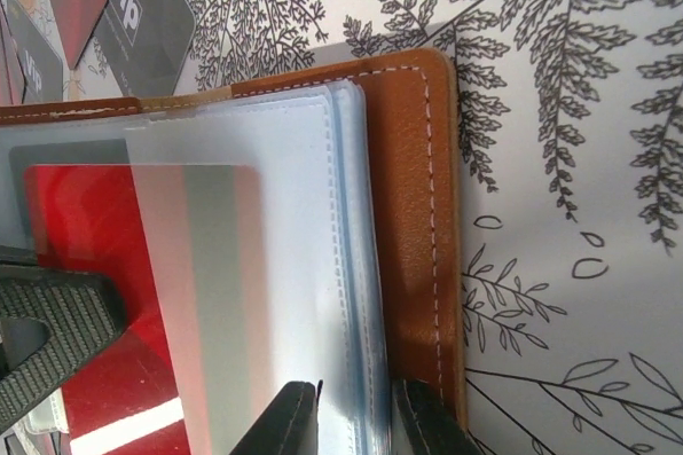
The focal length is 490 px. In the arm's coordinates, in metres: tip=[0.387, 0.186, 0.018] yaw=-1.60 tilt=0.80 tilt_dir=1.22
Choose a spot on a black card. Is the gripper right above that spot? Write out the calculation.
Black card: pixel (144, 26)
Going straight down, the gripper lands at: (361, 406)
Error right in the picture ≈ -0.098 m
Error up in the picture ≈ 0.084 m
Picture right, in the arm's axes = (cos(yaw), sin(yaw)) = (cos(-1.60), sin(-1.60)) = (-0.029, -1.000)
Picture up, in the arm's axes = (-sin(yaw), cos(yaw)) = (1.000, -0.029)
Move = error right × picture right + error up × picture up = -0.098 × (-0.029, -1.000) + 0.084 × (1.000, -0.029) = (0.087, 0.096) m
Target = tip + move = (0.387, 0.186) + (0.087, 0.096) = (0.474, 0.282) m
Distance to move = √(0.087² + 0.096²) = 0.130 m
Lined up (within 0.02 m)? 0.130 ≥ 0.02, so no
